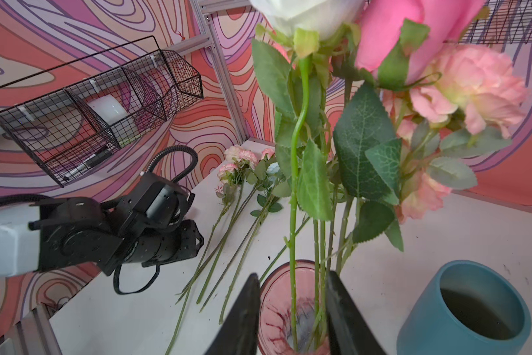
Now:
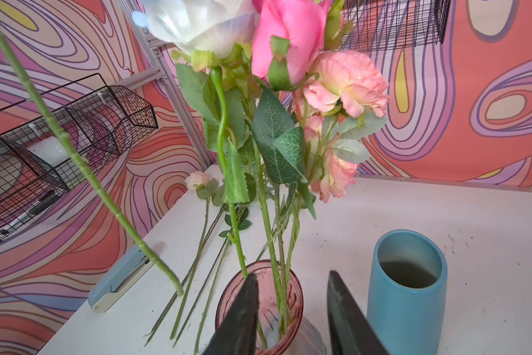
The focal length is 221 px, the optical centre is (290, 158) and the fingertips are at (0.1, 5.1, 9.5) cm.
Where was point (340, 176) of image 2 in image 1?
[428, 198]
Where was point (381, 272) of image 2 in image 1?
[439, 299]
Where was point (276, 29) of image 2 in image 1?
[407, 10]
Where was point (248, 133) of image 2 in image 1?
[320, 129]
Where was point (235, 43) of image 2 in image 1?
[343, 23]
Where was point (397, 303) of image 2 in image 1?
[453, 341]
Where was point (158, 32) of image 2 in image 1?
[258, 1]
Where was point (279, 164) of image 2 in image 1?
[361, 176]
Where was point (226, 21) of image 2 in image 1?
out of view
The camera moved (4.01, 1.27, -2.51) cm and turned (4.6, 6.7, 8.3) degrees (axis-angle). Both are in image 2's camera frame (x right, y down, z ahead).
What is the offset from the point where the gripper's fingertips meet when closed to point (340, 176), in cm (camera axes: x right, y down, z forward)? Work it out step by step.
Same point in image 1: (428, 198)
Lens distortion: small
Without the rotation = (428, 198) rotated by (-4.6, -6.7, -8.3) degrees = (401, 196)
Disparity in x = 401 - 340 = 61 px
Pixels from centre = 401 - 290 = 111 px
Depth = (focal length * move right - pixels from centre * move ahead) / disparity = (221 * 4.01 - 111 * (-2.51)) / 61 = (886.21 - (-278.61)) / 61 = 1164.82 / 61 = 19.1 cm
Right of the camera = (x - centre x) * depth / focal length = (340 - 290) * 19.1 / 221 = 4.3 cm
Down from the camera = (y - centre y) * depth / focal length = (176 - 158) * 19.1 / 221 = 1.6 cm
Offset = (right, down, depth) - fingertips = (4.3, 1.6, 19.1) - (0.1, 5.1, 9.5) = (4.2, -3.5, 9.6) cm
Between the fingers? no
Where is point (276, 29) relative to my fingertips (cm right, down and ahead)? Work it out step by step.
Same point in image 1: (407, 10)
Lens distortion: small
Without the rotation = (407, 10) rotated by (-4.6, -6.7, -8.3) degrees = (352, 28)
Disparity in x = 352 - 276 = 76 px
Pixels from centre = 352 - 290 = 62 px
Depth = (focal length * move right - pixels from centre * move ahead) / disparity = (221 * 4.01 - 62 * (-2.51)) / 76 = (886.21 - (-155.62)) / 76 = 1041.83 / 76 = 13.7 cm
Right of the camera ~ -0.9 cm
Down from the camera ~ -7.4 cm
Offset = (right, down, depth) - fingertips = (-0.9, -7.4, 13.7) - (0.1, 5.1, 9.5) = (-1.0, -12.5, 4.2) cm
Between the fingers? no
